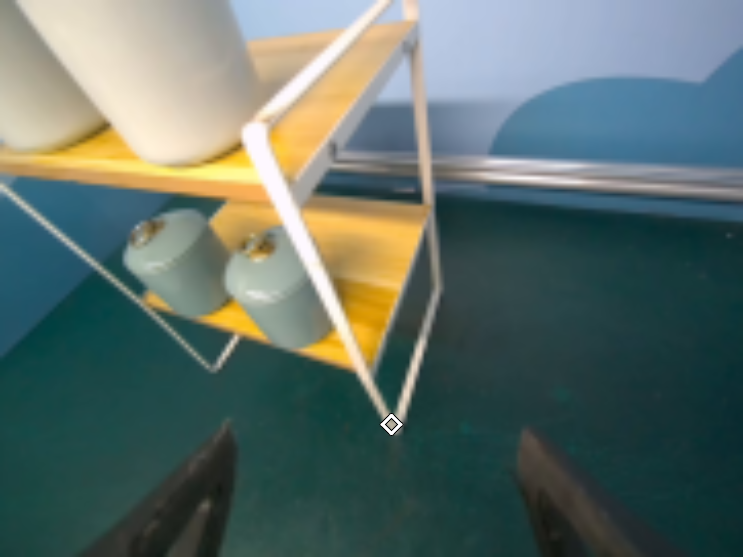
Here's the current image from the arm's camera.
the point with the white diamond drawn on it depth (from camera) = 358 millimeters
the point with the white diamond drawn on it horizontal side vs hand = right
